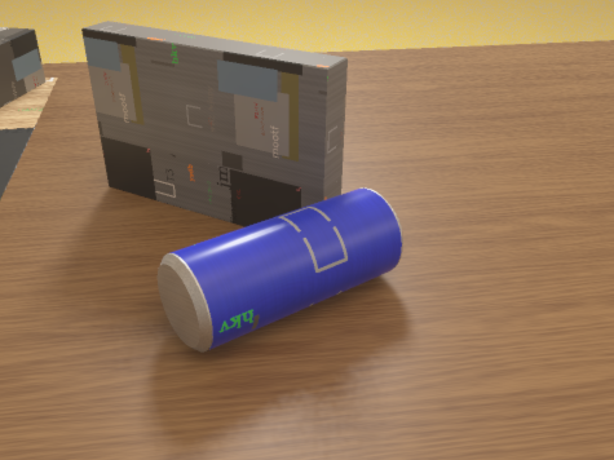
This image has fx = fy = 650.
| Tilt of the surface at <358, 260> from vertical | 10 deg |
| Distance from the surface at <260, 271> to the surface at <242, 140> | 0.124 metres |
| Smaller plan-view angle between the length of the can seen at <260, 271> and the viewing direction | 53 deg |
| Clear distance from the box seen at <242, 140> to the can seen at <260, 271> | 0.007 metres |
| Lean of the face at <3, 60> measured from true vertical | 0 deg |
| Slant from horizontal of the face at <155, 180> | 90 deg |
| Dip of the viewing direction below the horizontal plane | 30 deg |
